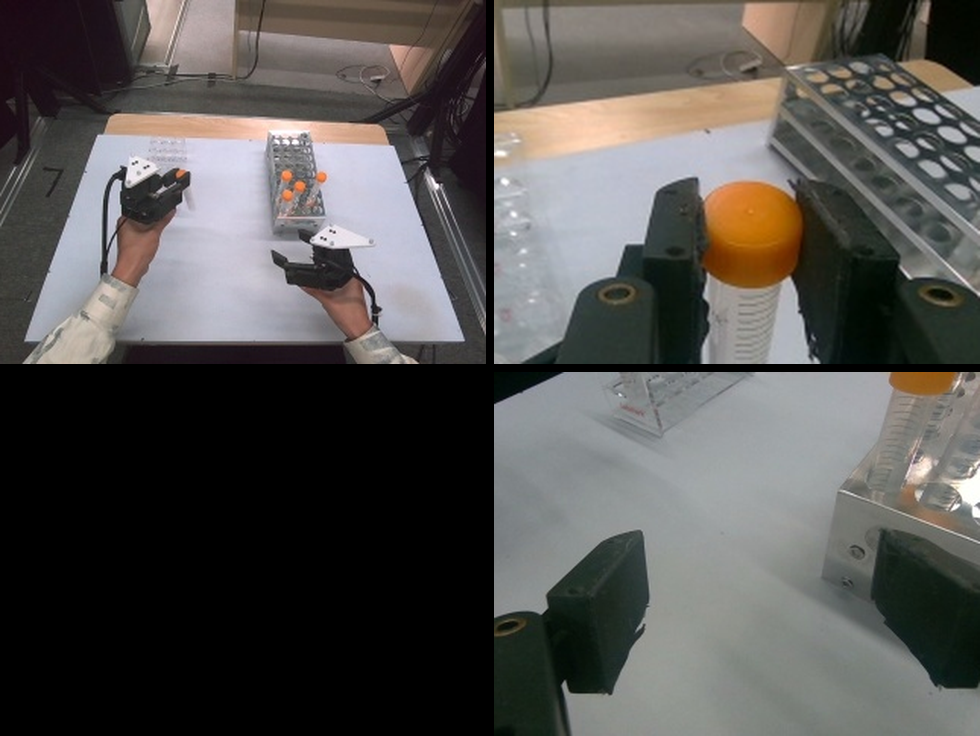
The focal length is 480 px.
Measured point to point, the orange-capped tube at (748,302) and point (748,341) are 11 mm apart.
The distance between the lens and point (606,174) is 355 mm.
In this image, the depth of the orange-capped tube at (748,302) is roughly 95 mm.
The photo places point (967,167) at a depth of 311 mm.
